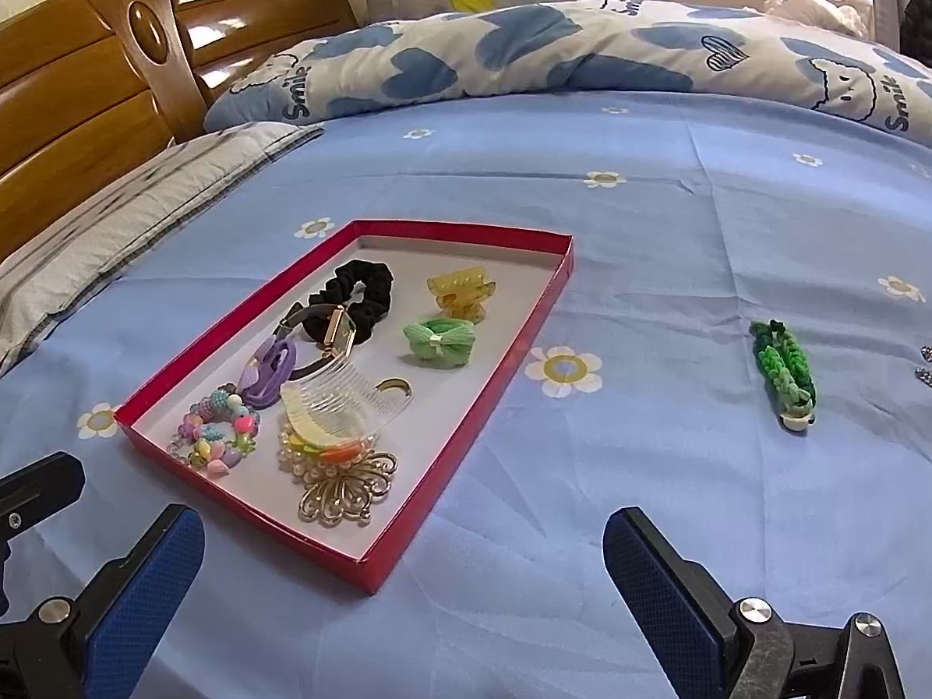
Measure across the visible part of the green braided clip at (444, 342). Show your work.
Real size ≈ 4.1 cm
Edges: (408, 342), (474, 342)
Size in the image = 474 − 408 = 66 px
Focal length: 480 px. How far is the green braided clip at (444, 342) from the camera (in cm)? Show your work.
Distance = focal length × real size / size in the image = 480 × 4.1 / 66 = 29.8 cm
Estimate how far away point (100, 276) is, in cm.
54.0
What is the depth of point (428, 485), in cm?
20.1
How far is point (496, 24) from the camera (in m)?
0.740
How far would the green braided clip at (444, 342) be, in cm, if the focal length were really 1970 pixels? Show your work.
Distance = focal length × real size / size in the image = 1970 × 4.1 / 66 = 122.4 cm
